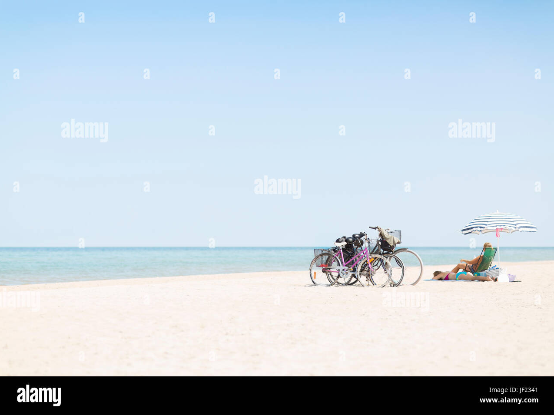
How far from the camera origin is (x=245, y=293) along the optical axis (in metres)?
11.0

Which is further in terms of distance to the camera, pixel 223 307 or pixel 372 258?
pixel 372 258

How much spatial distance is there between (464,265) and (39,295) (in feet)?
37.6

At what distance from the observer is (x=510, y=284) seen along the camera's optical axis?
1348 centimetres

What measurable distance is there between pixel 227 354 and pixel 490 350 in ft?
8.92

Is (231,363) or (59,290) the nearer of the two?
(231,363)

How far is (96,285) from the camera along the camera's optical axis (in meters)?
16.0

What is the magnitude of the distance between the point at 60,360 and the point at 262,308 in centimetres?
398

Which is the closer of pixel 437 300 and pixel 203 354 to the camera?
pixel 203 354

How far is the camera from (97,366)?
15.2ft

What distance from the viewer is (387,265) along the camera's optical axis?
11949 millimetres

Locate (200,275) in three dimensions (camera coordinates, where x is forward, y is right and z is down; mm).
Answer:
(21645, -3348, 2980)

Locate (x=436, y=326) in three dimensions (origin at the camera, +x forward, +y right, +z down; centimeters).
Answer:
(654, 212, 158)

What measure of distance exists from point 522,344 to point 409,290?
19.6 feet

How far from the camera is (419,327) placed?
254 inches

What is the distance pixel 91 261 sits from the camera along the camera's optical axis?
36.9 meters

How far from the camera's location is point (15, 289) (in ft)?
47.1

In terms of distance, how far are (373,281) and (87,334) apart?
768 centimetres

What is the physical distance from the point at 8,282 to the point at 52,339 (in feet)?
48.7

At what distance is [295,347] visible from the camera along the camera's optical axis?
17.6ft

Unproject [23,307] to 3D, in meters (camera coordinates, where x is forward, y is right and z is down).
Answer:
(8.71, -4.46, 1.76)
